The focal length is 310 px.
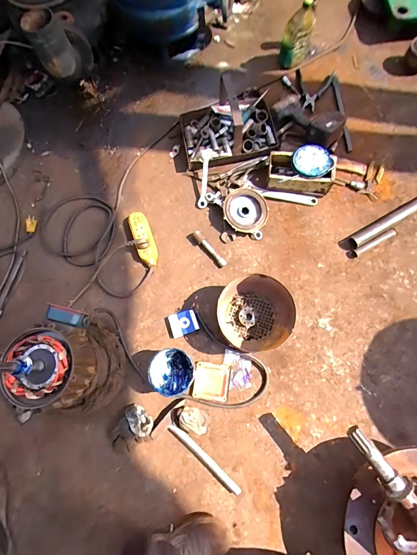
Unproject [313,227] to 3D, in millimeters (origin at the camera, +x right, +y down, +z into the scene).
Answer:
(340, -162, 991)

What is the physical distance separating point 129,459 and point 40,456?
25.4cm

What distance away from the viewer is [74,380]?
0.676 meters

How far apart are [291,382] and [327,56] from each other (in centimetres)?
114.6

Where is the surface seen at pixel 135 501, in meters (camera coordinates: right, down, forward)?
(-0.192, 0.587, 0.801)

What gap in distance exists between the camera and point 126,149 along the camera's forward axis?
1106mm

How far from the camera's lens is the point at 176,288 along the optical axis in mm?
963

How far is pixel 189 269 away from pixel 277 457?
1.925 ft

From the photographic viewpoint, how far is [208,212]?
1.018 metres

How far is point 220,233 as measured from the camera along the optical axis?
0.997m

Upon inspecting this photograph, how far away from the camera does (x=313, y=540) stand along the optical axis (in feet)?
2.514

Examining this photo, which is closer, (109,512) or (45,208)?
(109,512)

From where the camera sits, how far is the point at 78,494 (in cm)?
81.0

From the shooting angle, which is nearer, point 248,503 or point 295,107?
point 248,503

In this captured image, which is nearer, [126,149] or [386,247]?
[386,247]

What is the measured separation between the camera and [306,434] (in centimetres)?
83.1

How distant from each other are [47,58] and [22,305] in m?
0.799

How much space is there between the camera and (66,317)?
2.421 feet

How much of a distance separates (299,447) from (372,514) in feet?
0.658

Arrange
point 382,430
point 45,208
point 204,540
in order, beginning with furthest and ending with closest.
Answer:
point 45,208 > point 382,430 > point 204,540

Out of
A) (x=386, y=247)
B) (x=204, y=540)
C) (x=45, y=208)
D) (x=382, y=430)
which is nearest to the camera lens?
(x=204, y=540)

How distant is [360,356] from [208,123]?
2.922ft

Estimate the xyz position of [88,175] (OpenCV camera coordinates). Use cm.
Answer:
(-43.2, -36.7, 110.5)
